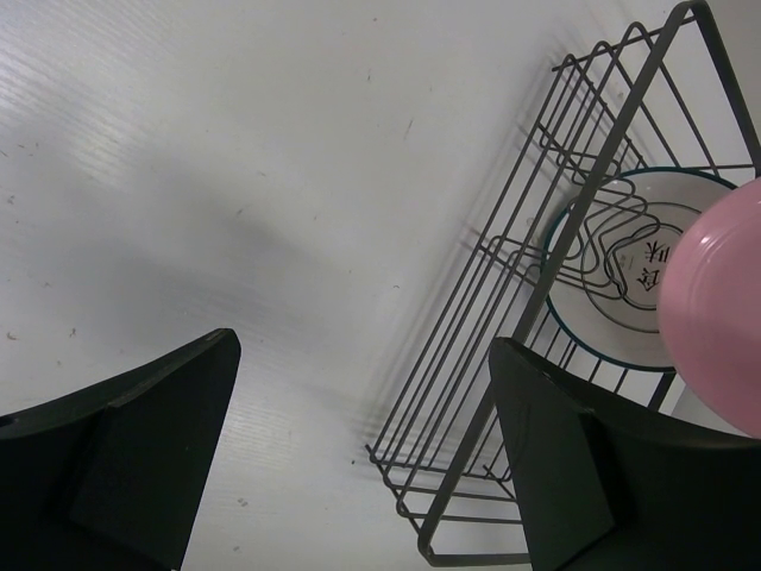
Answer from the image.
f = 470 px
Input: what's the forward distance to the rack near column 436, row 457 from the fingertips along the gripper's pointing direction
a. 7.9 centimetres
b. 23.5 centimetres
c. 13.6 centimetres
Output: a
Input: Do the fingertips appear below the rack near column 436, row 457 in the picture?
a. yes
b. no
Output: b
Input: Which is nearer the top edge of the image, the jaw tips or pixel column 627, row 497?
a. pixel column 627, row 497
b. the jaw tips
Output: b
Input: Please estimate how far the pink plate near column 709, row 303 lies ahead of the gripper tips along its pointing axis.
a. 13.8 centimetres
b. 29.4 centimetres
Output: a
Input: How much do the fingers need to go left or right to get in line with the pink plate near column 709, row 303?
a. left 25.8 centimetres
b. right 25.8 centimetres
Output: b
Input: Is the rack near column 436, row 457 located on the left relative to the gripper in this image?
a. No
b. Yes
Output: a
